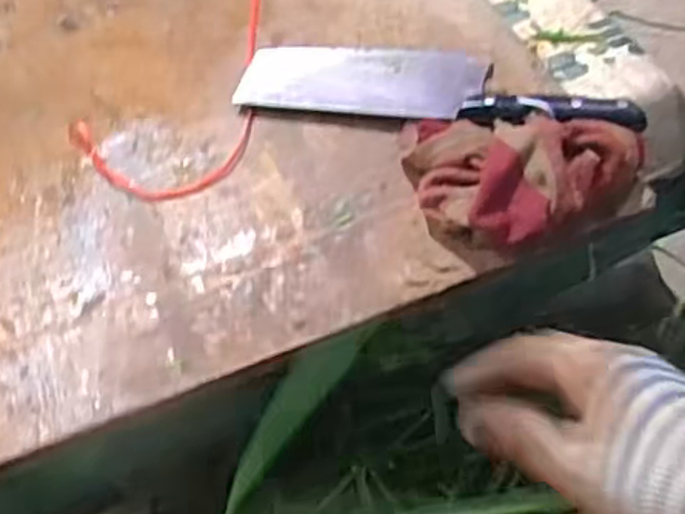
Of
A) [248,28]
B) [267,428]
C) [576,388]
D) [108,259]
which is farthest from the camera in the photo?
[248,28]

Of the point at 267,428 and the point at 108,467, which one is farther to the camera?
the point at 108,467

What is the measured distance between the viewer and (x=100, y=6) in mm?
753

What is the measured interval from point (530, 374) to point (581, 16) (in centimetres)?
43.1

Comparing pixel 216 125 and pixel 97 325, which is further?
pixel 216 125

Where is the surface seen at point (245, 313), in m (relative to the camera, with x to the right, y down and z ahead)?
(-0.058, 0.032, 0.550)

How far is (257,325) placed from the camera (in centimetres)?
54.4

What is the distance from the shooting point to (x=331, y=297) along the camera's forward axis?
553 millimetres

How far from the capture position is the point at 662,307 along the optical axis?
0.83 metres

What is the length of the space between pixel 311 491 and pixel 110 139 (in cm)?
28.8

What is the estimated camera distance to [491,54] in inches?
26.41

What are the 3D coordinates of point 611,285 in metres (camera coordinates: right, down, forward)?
(0.254, 0.025, 0.847)

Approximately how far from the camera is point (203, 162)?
63.4 cm

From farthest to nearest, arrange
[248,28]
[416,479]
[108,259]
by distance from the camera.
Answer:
[248,28] → [416,479] → [108,259]

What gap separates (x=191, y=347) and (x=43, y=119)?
247 millimetres

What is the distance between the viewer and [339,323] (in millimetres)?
542

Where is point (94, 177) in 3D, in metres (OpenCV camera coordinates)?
(-0.173, -0.057, 0.633)

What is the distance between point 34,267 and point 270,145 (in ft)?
0.58

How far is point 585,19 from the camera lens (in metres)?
0.71

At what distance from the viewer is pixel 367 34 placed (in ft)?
2.32

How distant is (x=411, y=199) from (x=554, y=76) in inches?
7.08

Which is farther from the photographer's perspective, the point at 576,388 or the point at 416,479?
the point at 416,479

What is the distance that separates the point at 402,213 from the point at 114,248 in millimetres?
188
